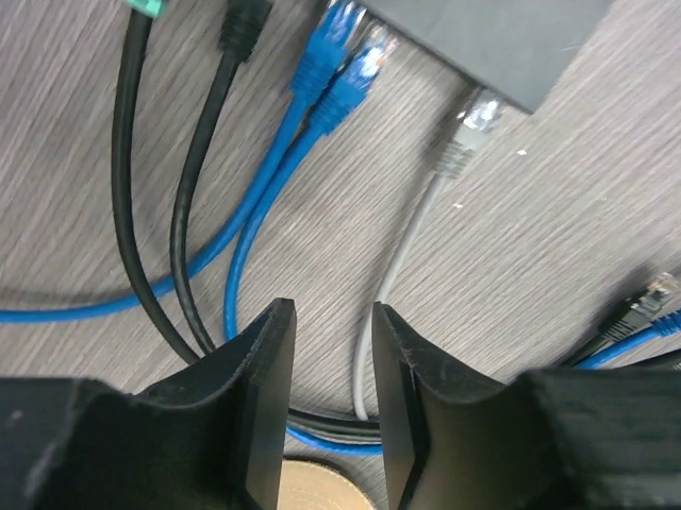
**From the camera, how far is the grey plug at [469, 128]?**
15.6 cm from the camera.

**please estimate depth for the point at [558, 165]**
I'd estimate 18.3 cm.

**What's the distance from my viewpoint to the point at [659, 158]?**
The depth is 18.5 cm.

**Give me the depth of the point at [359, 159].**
Roughly 17.6 cm from the viewpoint.

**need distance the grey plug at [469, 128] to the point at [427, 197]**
They're about 3.2 cm apart.

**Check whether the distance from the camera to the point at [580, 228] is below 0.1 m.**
No

